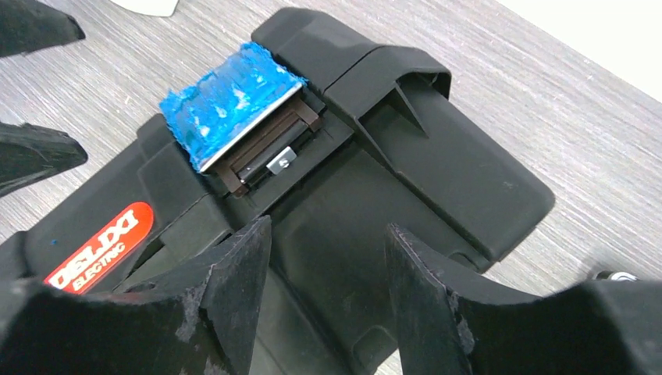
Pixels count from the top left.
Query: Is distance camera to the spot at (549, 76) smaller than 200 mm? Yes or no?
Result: no
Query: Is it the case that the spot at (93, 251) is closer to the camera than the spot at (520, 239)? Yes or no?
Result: no
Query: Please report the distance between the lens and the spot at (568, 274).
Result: 352 mm
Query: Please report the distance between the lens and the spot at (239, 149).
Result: 169 mm
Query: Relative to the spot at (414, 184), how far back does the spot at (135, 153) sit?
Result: 55 mm
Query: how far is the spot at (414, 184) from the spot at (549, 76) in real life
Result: 330 mm
